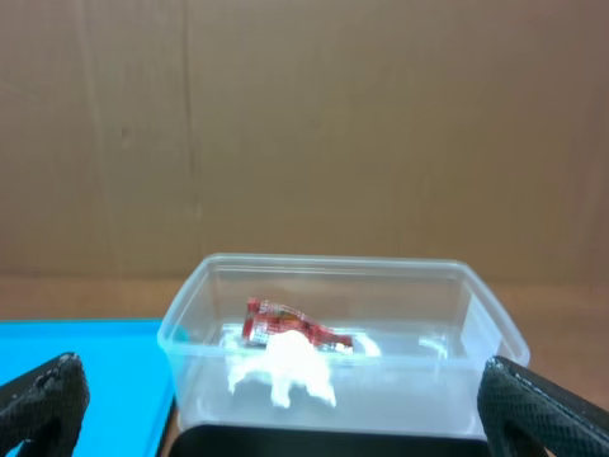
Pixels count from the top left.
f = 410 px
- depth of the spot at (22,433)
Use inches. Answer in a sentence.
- The spot at (22,433) is at a depth of 2.8 inches.
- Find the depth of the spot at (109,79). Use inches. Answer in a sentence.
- The spot at (109,79) is at a depth of 22.3 inches.
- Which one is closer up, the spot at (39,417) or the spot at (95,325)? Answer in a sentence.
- Of the spot at (95,325) and the spot at (39,417), the one nearer the lens is the spot at (39,417).
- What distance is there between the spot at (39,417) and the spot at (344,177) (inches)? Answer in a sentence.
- A string stretched from the spot at (39,417) to the spot at (344,177) would measure 22.4 inches.
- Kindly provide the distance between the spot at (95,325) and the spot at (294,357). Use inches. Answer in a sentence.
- Going straight from the spot at (95,325) to the spot at (294,357) covers 12.6 inches.
